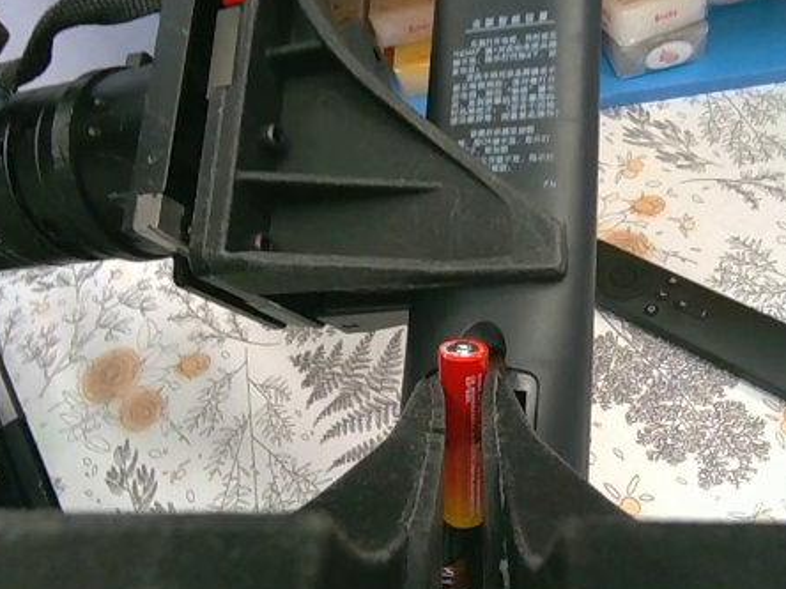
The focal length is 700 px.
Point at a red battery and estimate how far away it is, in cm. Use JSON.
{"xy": [462, 358], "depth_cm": 13.8}
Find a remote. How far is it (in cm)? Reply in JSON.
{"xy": [778, 358], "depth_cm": 35.3}
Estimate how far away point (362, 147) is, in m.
0.175
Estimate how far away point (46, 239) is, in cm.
20.9
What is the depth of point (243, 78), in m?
0.170
